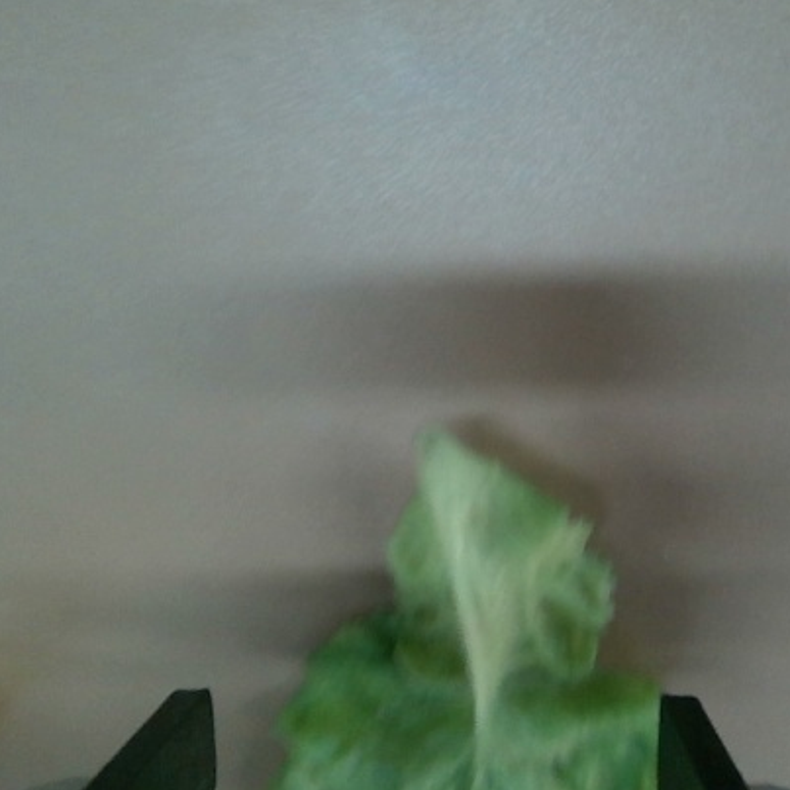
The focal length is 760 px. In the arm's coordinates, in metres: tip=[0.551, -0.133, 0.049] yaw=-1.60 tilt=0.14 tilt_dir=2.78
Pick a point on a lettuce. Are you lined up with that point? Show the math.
Lettuce: pixel (469, 765)
Spot straight below the gripper: (455, 634)
Offset right in the picture ~ 0.002 m
Offset up in the picture ~ -0.045 m
Picture right, in the arm's axes = (cos(yaw), sin(yaw)) = (cos(-1.60), sin(-1.60)) = (-0.029, -1.000)
Picture up, in the arm's axes = (-sin(yaw), cos(yaw)) = (1.000, -0.029)
Move = offset right * picture right + offset up * picture up = 0.002 * (-0.029, -1.000) + (-0.045) * (1.000, -0.029) = (-0.045, -0.001) m
Goal = tip + move = (0.551, -0.133) + (-0.045, -0.001) = (0.506, -0.134) m
Length of the move = sqrt((-0.045)**2 + (-0.001)**2) = 0.045 m
Lined up (within 0.02 m)? 0.045 >= 0.02, so no
